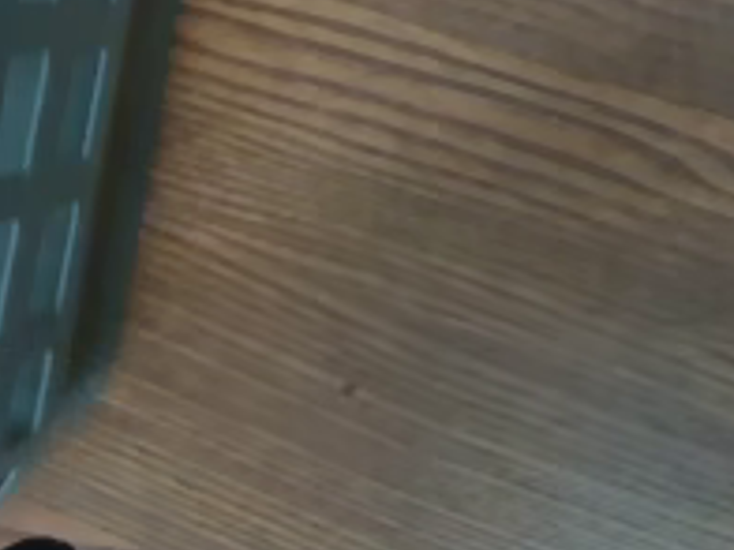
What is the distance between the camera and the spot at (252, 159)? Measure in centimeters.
33.6

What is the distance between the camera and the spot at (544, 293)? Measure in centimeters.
30.7

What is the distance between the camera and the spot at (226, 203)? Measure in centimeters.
34.2

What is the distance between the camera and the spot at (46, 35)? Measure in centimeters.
26.8

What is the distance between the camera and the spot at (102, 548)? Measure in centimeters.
37.9

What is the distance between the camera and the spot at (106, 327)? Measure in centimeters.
36.1

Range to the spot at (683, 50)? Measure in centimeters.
28.0

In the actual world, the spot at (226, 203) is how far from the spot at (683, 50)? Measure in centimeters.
13.0

